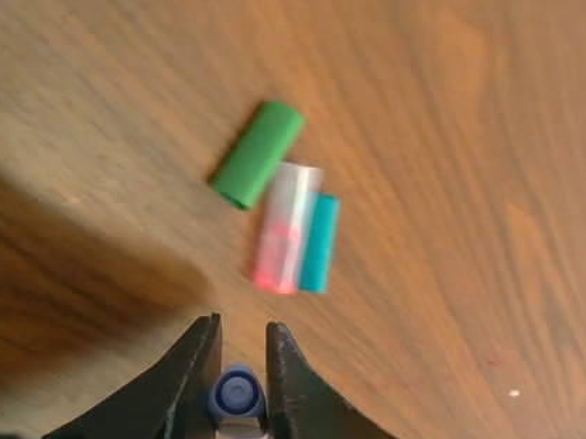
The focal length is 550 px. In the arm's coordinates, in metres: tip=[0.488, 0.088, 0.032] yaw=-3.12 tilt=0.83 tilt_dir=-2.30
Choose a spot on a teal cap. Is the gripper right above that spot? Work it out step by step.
Teal cap: pixel (319, 243)
Spot straight below the gripper: (207, 311)
Gap right in the picture ≈ 0.033 m
Gap up in the picture ≈ 0.018 m
Picture right, in the arm's axes = (cos(yaw), sin(yaw)) = (cos(-3.12), sin(-3.12)) = (-1.000, -0.022)
Picture up, in the arm's axes = (-sin(yaw), cos(yaw)) = (0.022, -1.000)
Move = gap right · picture right + gap up · picture up = 0.033 · (-1.000, -0.022) + 0.018 · (0.022, -1.000) = (-0.033, -0.019) m
New position = tip + move = (0.488, 0.088) + (-0.033, -0.019) = (0.455, 0.069) m
Distance to move = √((-0.033)² + (-0.019)²) = 0.038 m
Lined up (within 0.02 m)? 0.038 ≥ 0.02, so no
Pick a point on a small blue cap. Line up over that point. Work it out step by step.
Small blue cap: pixel (236, 395)
Spot straight below the gripper: (207, 311)
Gap right in the picture ≈ -0.018 m (measured parallel to the ground, though from here the point appears right of the landing spot)
Gap up in the picture ≈ -0.002 m
Picture right, in the arm's axes = (cos(yaw), sin(yaw)) = (cos(-3.12), sin(-3.12)) = (-1.000, -0.022)
Picture up, in the arm's axes = (-sin(yaw), cos(yaw)) = (0.022, -1.000)
Move = gap right · picture right + gap up · picture up = -0.018 · (-1.000, -0.022) + (-0.002) · (0.022, -1.000) = (0.018, 0.002) m
New position = tip + move = (0.488, 0.088) + (0.018, 0.002) = (0.506, 0.090) m
Distance to move = √(0.018² + 0.002²) = 0.018 m
Lined up before moving (within 0.02 m)? 0.018 < 0.02, so yes
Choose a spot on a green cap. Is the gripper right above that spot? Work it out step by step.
Green cap: pixel (257, 154)
Spot straight below the gripper: (207, 311)
Gap right in the picture ≈ 0.011 m
Gap up in the picture ≈ 0.047 m
Picture right, in the arm's axes = (cos(yaw), sin(yaw)) = (cos(-3.12), sin(-3.12)) = (-1.000, -0.022)
Picture up, in the arm's axes = (-sin(yaw), cos(yaw)) = (0.022, -1.000)
Move = gap right · picture right + gap up · picture up = 0.011 · (-1.000, -0.022) + 0.047 · (0.022, -1.000) = (-0.010, -0.047) m
New position = tip + move = (0.488, 0.088) + (-0.010, -0.047) = (0.478, 0.041) m
Distance to move = √((-0.010)² + (-0.047)²) = 0.048 m
Lined up (within 0.02 m)? 0.048 ≥ 0.02, so no
